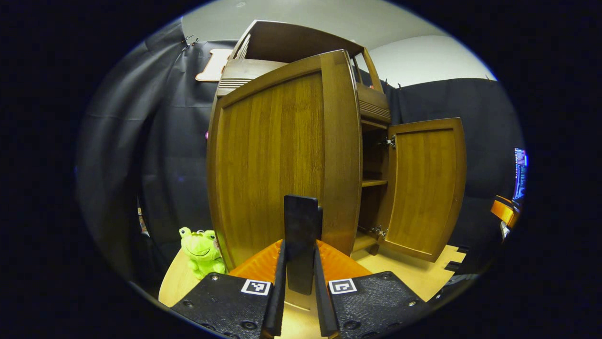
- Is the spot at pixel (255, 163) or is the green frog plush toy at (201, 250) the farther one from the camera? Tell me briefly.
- My answer is the green frog plush toy at (201, 250).
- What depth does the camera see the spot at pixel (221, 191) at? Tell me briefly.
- 25.3 cm.
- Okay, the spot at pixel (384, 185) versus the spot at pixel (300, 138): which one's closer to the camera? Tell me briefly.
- The spot at pixel (300, 138) is the nearer one.
